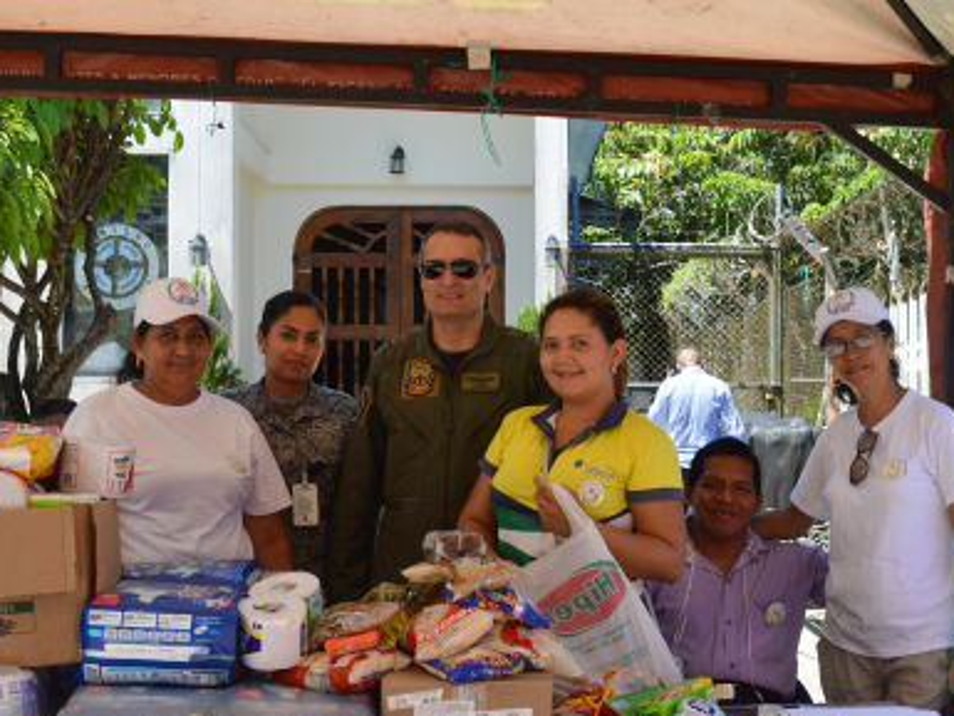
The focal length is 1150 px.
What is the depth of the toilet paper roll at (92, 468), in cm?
242.4
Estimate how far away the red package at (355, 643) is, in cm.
228.7
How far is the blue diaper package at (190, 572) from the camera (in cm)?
247.3
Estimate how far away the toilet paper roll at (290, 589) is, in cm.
240.4
